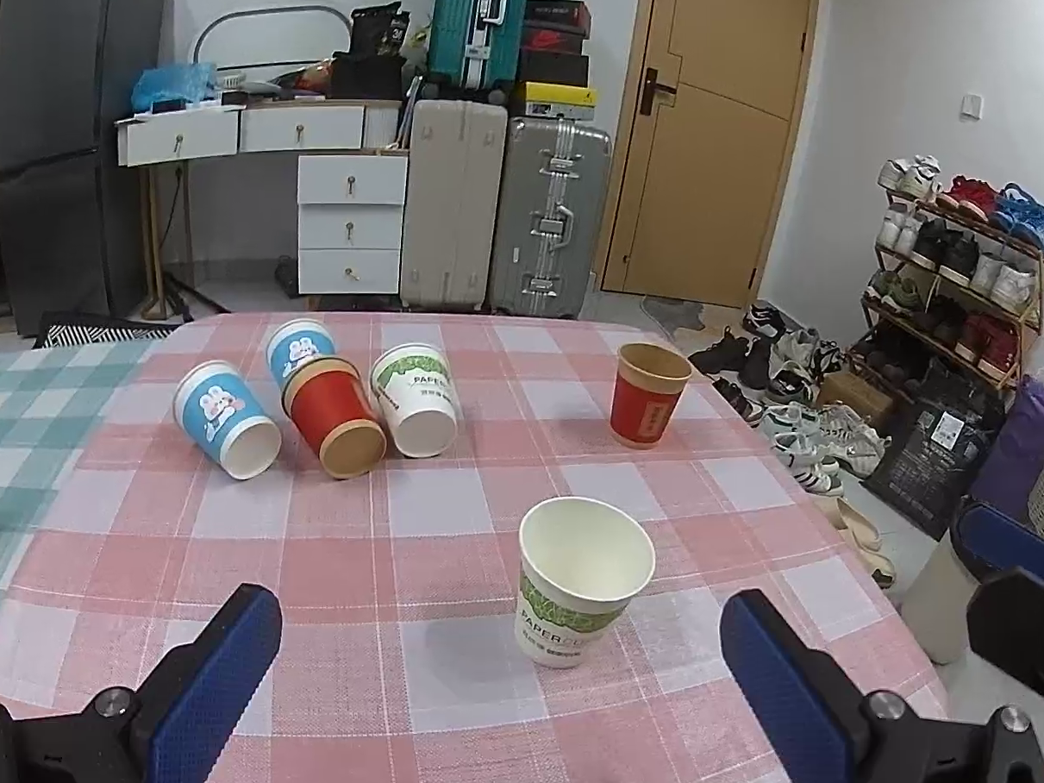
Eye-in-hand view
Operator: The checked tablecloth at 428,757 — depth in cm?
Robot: 24.1
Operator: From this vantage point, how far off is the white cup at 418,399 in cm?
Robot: 42.9
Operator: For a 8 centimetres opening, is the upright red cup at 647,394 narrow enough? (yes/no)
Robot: yes
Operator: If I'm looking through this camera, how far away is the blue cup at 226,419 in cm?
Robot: 37.1
